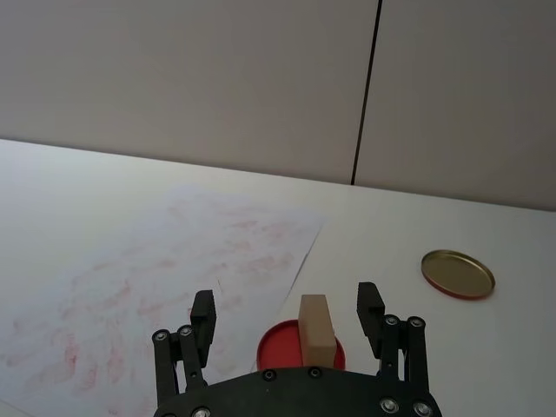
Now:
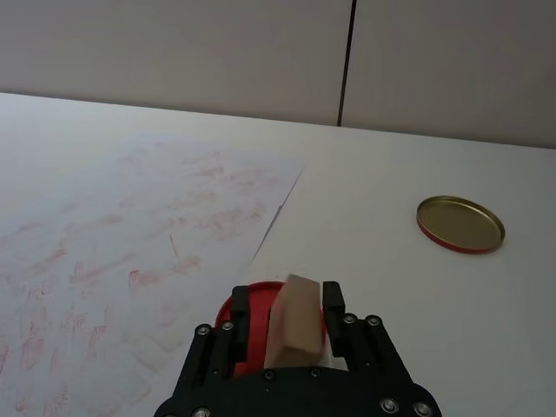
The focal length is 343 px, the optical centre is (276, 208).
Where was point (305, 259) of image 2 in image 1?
[328, 301]
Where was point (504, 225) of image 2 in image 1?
[494, 276]
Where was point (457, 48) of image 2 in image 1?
[452, 125]
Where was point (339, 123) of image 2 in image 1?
[352, 182]
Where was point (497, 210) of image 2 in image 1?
[489, 263]
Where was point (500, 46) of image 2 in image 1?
[487, 125]
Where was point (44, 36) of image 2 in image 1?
[106, 104]
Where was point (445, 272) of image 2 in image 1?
[445, 315]
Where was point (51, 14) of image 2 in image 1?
[115, 88]
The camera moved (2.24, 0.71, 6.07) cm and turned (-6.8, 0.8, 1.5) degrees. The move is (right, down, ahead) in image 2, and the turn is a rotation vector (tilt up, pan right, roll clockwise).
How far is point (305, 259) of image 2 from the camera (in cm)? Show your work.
Match in image 1: (328, 301)
Lens distortion: small
Corrected for the turn = (328, 301) rotated by (6.8, -0.8, -1.5) degrees = (324, 257)
Disparity in x = 324 - 305 = 19 px
Pixels from centre = 324 - 276 = 48 px
Depth = (focal length × move right - pixels from centre × move ahead) / disparity = (343 × 2.24 - 48 × 6.07) / 19 = (768.32 - 291.36) / 19 = 476.96 / 19 = 25.1 cm
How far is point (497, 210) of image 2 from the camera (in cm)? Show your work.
Match in image 1: (489, 263)
Lens distortion: small
Corrected for the turn = (489, 263) rotated by (6.8, -0.8, -1.5) degrees = (481, 216)
Disparity in x = 481 - 497 = -16 px
Pixels from centre = 481 - 276 = 205 px
Depth = (focal length × move right - pixels from centre × move ahead) / disparity = (343 × 2.24 - 205 × 6.07) / (-16) = (768.32 - 1244.35) / (-16) = -476.03 / (-16) = 29.8 cm
